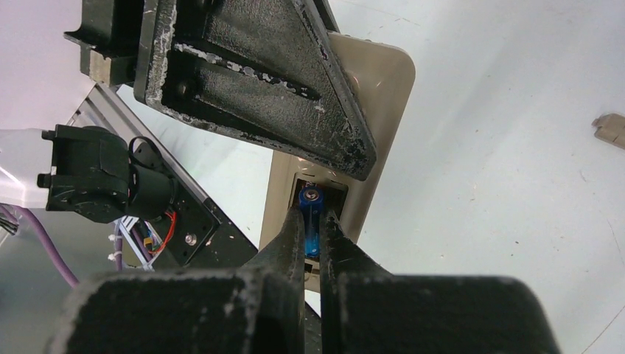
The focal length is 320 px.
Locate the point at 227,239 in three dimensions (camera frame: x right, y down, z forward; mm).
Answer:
(-105, 73, 378)

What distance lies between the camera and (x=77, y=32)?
94 mm

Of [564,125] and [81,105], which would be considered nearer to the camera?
[564,125]

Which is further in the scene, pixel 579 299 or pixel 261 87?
pixel 579 299

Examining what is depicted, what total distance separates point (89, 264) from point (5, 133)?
0.833 ft

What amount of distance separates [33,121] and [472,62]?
0.701m

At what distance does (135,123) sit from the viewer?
0.503 meters

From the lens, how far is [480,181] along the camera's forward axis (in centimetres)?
28.8

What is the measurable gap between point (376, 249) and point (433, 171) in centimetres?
9.4

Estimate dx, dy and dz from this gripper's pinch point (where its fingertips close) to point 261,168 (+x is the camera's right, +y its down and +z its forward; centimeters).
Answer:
(-6.5, -2.9, 23.7)

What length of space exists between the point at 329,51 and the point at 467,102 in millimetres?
257

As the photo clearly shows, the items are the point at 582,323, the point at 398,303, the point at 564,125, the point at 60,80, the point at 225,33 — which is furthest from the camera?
the point at 60,80

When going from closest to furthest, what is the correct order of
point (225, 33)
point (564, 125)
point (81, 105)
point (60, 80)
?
point (225, 33), point (564, 125), point (60, 80), point (81, 105)

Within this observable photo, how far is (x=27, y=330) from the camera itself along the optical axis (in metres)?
0.476

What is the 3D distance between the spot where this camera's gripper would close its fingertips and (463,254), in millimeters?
191

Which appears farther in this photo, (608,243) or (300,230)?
(608,243)

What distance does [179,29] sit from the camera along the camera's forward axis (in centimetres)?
9.5

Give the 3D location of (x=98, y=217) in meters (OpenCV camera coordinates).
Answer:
(-0.233, 0.043, 0.338)

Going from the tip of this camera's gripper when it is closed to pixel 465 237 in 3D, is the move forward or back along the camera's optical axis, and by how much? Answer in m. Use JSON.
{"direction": "forward", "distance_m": 0.131}

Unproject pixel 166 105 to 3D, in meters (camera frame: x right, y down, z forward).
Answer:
(-0.049, -0.024, 0.105)

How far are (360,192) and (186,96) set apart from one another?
0.253 ft

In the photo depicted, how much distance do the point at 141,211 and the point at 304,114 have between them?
1.117 ft

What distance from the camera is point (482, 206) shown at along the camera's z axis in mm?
282

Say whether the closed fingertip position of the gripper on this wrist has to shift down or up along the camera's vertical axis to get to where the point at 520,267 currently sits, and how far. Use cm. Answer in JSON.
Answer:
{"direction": "down", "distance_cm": 5.6}

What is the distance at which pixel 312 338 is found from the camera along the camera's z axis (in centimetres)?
7.0

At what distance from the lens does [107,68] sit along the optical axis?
0.092 m

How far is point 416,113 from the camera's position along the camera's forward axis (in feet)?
1.075
